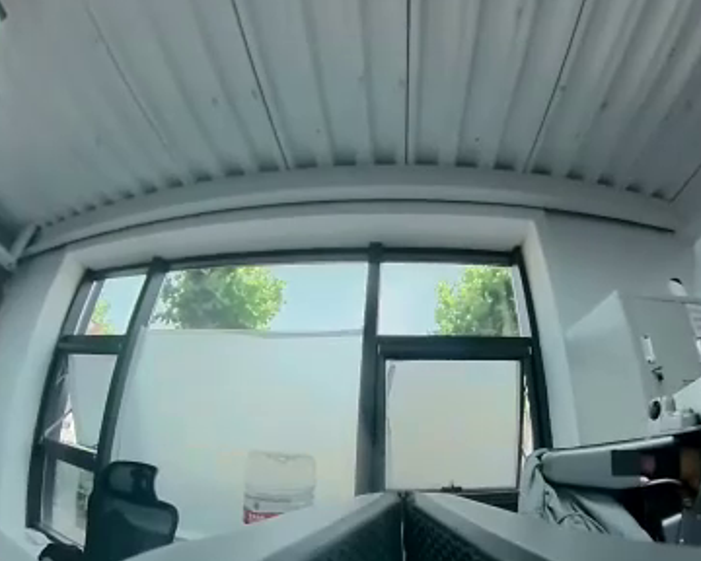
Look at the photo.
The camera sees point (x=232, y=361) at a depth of 1.872 m.
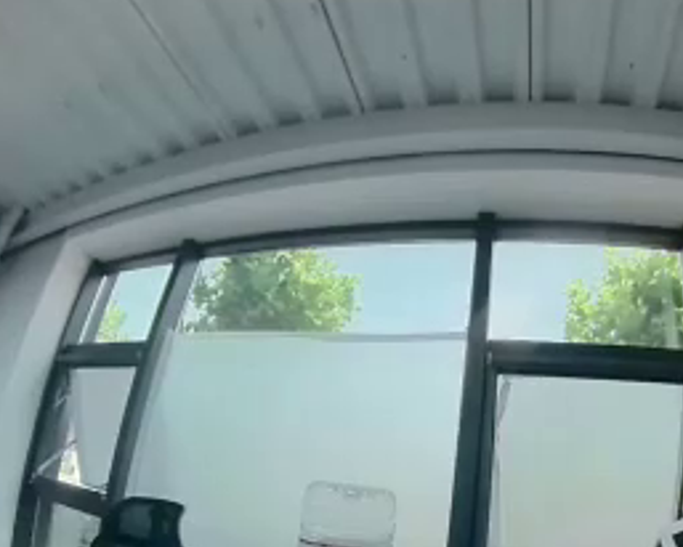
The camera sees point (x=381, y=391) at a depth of 1.738 m.
